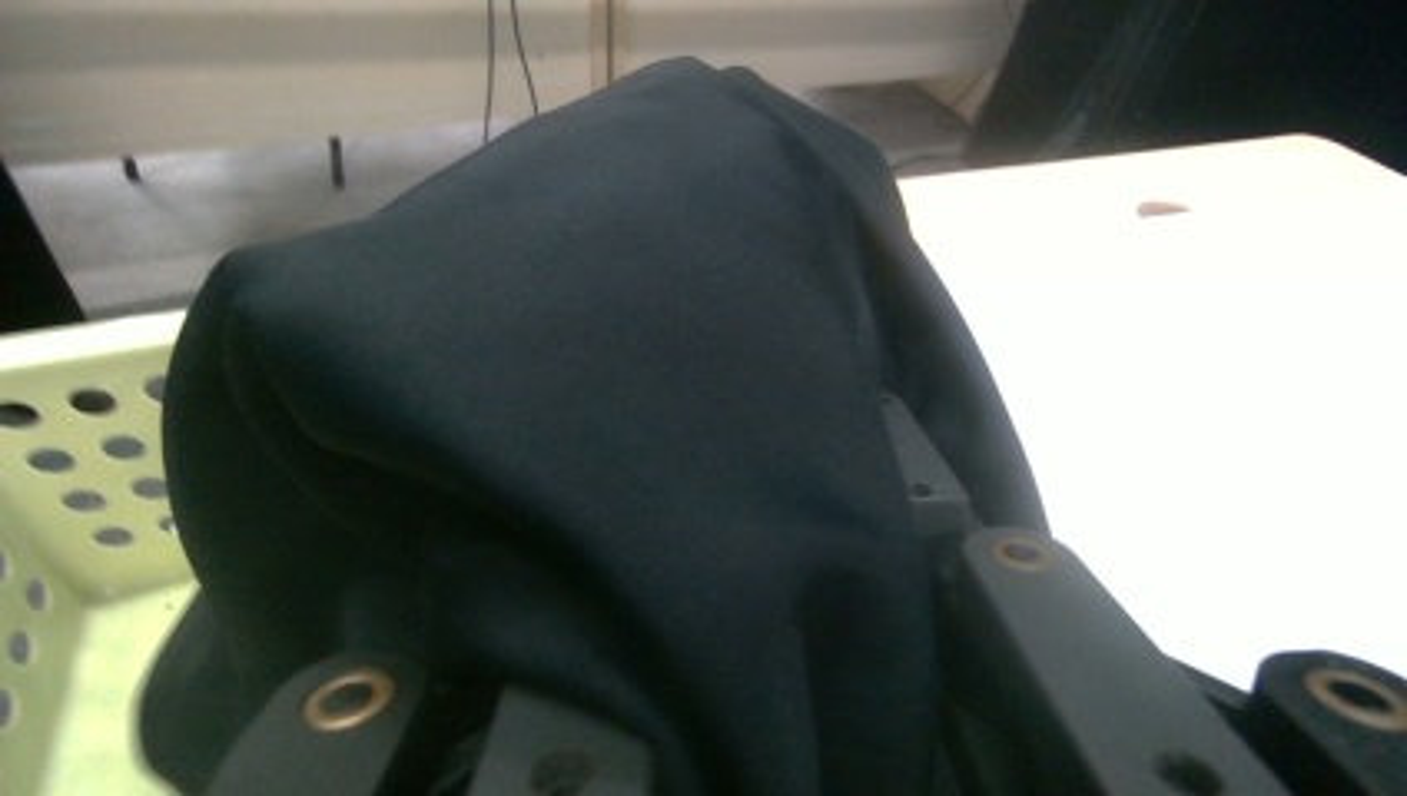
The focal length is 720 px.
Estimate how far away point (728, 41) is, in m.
1.413
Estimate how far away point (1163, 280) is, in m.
0.380
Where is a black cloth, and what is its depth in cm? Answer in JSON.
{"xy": [529, 456], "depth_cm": 6.4}
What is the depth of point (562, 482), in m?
0.063
